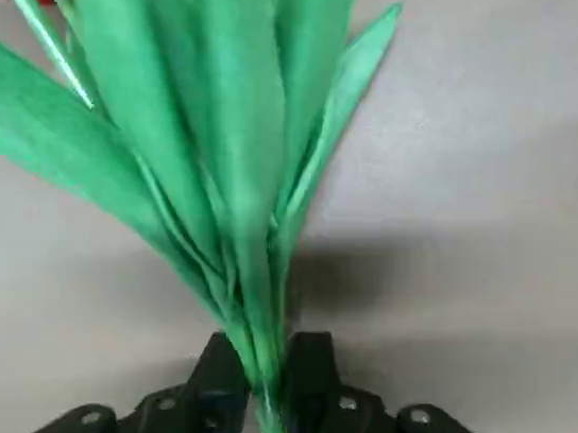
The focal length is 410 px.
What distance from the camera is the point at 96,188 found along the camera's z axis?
0.113 metres

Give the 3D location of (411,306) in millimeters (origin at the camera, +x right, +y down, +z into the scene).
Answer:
(49, 36, 163)

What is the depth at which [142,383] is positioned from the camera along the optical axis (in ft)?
0.584

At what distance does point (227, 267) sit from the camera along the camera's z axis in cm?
12.1

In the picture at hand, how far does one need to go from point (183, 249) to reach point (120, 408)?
0.334 ft

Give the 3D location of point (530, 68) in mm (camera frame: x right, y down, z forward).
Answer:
(92, -56, 154)

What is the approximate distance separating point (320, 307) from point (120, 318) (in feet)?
0.285

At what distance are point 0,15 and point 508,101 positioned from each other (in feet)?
0.700

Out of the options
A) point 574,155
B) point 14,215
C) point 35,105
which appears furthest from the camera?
point 14,215

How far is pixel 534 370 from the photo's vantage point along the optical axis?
15.8 cm

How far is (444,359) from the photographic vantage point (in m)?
0.162

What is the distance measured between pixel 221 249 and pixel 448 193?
9.3 centimetres

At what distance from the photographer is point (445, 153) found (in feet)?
0.523

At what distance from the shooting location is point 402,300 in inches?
6.43

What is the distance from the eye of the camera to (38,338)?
183 mm

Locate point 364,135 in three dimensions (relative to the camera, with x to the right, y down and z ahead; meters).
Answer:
(0.030, -0.032, 0.163)

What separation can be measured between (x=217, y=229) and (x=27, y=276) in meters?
0.117

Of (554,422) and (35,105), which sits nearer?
(35,105)

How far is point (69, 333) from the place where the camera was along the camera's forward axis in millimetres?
181

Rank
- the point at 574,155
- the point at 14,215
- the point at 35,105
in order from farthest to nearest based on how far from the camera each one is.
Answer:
the point at 14,215, the point at 574,155, the point at 35,105

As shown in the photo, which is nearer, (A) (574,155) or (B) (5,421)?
(A) (574,155)

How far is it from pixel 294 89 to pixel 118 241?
10.8 centimetres

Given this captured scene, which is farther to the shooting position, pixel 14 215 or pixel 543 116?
pixel 14 215
